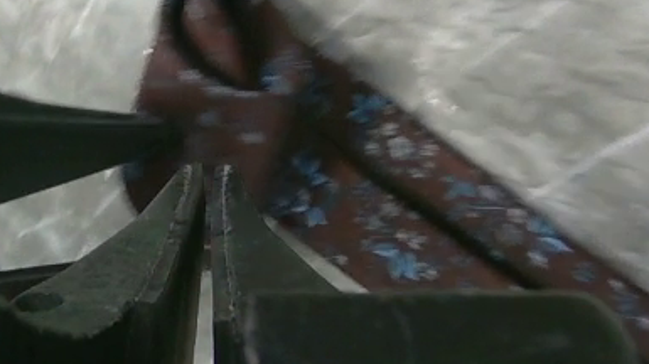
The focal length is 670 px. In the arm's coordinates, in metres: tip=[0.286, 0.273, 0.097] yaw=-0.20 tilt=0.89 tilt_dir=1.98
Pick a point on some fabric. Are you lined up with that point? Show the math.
Fabric: pixel (331, 157)
Going straight down, the gripper lands at: (360, 119)
Offset right in the image ≈ -0.009 m
Offset up in the image ≈ -0.013 m
Image right, in the arm's axes = (cos(yaw), sin(yaw)) = (cos(-0.20), sin(-0.20)) = (0.980, -0.199)
Image up, in the arm's axes = (-sin(yaw), cos(yaw)) = (0.199, 0.980)
Move = offset right × image right + offset up × image up = -0.009 × (0.980, -0.199) + (-0.013) × (0.199, 0.980) = (-0.011, -0.011) m
Target = tip + move = (0.286, 0.273) + (-0.011, -0.011) = (0.275, 0.262) m
Distance to move = √((-0.011)² + (-0.011)²) = 0.016 m
Lined up (within 0.02 m)? 0.016 < 0.02, so yes
